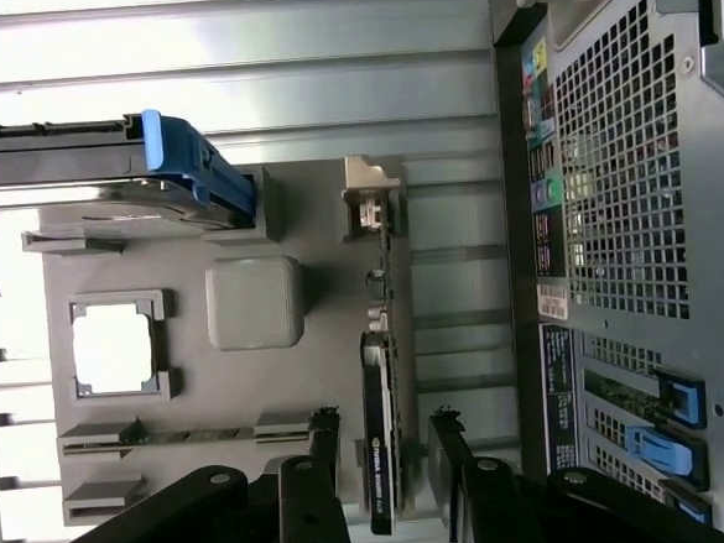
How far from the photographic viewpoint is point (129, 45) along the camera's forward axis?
293 mm

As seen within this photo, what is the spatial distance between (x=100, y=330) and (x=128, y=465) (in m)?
0.083

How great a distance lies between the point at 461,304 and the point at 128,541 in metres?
0.242

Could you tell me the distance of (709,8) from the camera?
14.5 cm

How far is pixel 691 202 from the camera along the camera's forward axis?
0.497ft

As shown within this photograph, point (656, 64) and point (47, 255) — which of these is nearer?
point (656, 64)

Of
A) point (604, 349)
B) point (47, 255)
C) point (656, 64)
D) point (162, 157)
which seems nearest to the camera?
point (162, 157)

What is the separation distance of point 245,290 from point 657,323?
143mm

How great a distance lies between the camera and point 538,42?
25.6 cm

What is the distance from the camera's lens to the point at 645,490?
0.641ft

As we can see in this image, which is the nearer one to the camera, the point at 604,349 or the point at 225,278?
the point at 225,278

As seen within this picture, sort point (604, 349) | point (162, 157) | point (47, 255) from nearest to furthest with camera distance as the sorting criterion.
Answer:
point (162, 157) → point (604, 349) → point (47, 255)

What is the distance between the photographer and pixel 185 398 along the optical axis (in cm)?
28.6

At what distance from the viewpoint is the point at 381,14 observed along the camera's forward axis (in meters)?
0.294

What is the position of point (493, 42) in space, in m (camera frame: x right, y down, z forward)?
(0.075, -0.131, 0.281)

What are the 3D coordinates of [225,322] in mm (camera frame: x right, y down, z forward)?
(-42, 16, 149)

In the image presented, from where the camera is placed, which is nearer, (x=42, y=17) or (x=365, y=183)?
(x=365, y=183)

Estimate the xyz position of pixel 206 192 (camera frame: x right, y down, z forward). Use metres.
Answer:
(-0.054, -0.027, 0.168)

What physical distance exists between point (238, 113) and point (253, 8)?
0.063 meters

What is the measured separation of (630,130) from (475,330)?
0.481 feet

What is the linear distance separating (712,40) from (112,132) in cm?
17.8

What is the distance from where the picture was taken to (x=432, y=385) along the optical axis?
29.7 centimetres

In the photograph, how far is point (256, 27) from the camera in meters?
0.293
